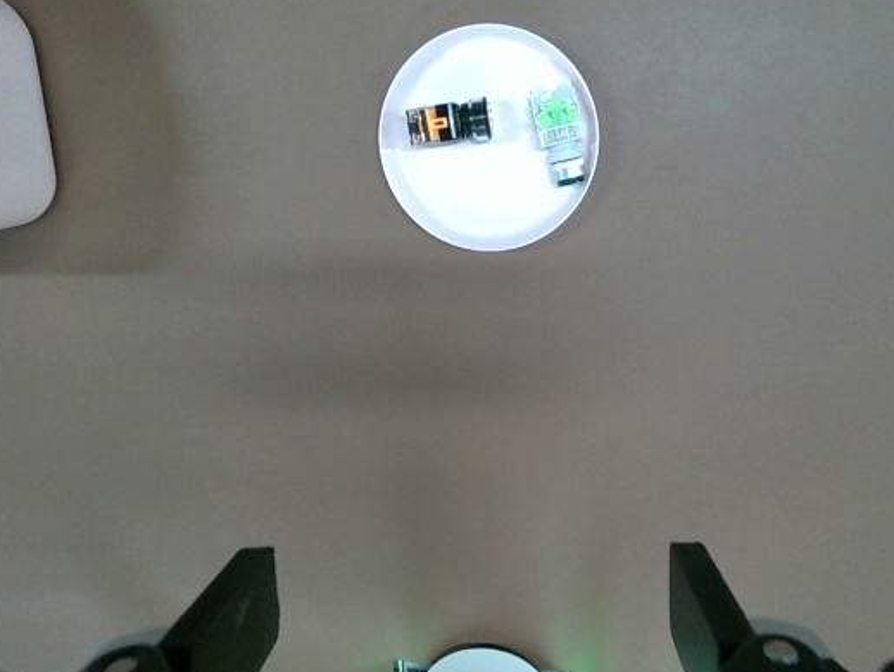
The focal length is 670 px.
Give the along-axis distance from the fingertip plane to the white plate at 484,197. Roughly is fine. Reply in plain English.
Along the tool axis, the white plate at 484,197 sits beyond the tool tip by 0.43 m.
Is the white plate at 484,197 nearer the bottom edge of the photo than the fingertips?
No.
